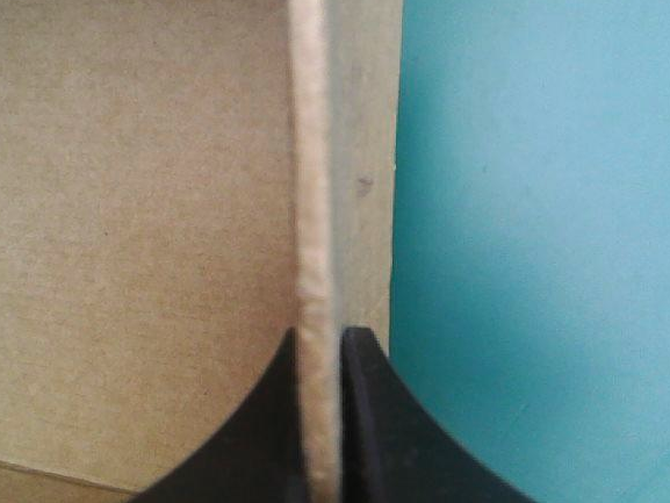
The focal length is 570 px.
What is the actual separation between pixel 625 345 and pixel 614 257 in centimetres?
2.9

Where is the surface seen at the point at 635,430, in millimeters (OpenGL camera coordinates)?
(98, -58, -195)

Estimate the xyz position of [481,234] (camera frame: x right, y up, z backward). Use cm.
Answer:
(5.2, 0.6, -20.4)

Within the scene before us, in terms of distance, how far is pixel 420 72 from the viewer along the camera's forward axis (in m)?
0.207

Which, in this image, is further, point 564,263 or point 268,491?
point 564,263

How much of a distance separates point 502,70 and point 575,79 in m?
0.024

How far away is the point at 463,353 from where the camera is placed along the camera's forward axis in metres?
0.207

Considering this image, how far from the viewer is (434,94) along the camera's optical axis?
0.676ft

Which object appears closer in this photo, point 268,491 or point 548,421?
point 268,491

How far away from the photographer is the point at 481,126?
203 millimetres

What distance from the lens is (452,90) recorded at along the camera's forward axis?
0.204 metres

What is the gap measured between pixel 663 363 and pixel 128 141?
0.608ft

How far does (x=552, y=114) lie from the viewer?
0.197 meters

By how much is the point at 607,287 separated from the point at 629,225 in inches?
0.85

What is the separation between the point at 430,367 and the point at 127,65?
0.469 feet

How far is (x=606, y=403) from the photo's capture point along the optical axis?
196 mm

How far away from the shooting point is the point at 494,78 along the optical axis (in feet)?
0.658

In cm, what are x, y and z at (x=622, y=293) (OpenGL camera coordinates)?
(9.5, -1.4, -19.4)

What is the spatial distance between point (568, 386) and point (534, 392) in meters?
0.011

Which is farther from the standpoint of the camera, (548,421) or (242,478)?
(548,421)

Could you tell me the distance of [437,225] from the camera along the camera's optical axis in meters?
0.208
